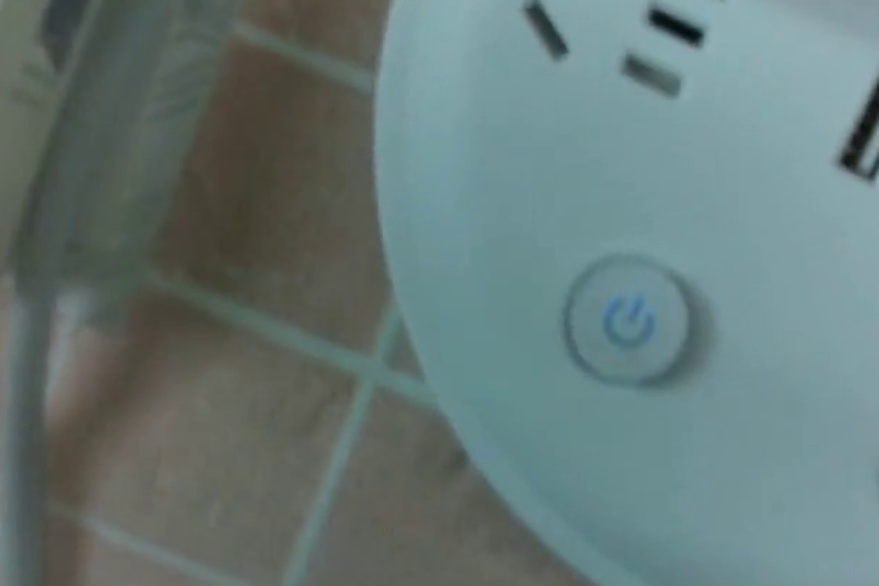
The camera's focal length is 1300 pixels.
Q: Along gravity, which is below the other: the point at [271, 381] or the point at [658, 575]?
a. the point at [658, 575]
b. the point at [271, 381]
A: b.
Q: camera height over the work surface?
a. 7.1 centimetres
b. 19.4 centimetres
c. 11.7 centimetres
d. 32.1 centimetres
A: b.
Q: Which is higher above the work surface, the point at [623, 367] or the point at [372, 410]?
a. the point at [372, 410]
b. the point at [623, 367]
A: b.
